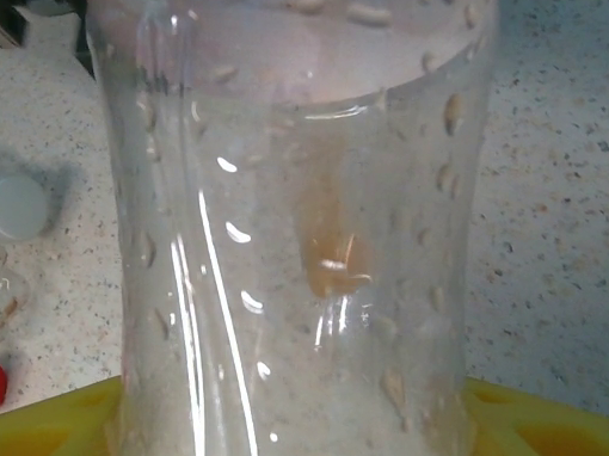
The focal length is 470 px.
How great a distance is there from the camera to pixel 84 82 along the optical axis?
0.324m

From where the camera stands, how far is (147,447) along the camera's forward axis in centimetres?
6.4

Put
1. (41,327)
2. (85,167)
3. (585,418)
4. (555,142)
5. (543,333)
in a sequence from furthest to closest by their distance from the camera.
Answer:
(85,167) → (41,327) → (555,142) → (543,333) → (585,418)

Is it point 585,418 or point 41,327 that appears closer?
point 585,418

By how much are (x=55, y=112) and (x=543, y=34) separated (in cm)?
30.7

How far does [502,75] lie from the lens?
0.205 meters

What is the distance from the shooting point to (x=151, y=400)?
0.064 meters

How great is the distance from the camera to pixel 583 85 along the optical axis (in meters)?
0.190

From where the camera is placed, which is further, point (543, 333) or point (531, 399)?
point (543, 333)

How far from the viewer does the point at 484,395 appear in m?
0.082

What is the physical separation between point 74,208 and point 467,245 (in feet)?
0.742

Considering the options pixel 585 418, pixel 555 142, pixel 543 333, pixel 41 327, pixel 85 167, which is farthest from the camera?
pixel 85 167

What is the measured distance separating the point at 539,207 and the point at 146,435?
6.46 inches

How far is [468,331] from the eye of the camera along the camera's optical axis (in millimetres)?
174

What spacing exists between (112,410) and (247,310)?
31 millimetres

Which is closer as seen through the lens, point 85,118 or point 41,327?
point 41,327

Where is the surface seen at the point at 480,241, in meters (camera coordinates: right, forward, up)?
(0.068, 0.183, -0.005)

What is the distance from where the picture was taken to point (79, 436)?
6.5 cm

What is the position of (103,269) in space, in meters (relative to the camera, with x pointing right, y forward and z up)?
(-0.111, 0.252, -0.023)

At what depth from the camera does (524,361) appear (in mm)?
163

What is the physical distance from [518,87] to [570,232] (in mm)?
67

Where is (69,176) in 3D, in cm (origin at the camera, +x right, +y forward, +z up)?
(-15.1, 29.2, 3.3)

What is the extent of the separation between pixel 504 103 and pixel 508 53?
0.026 m
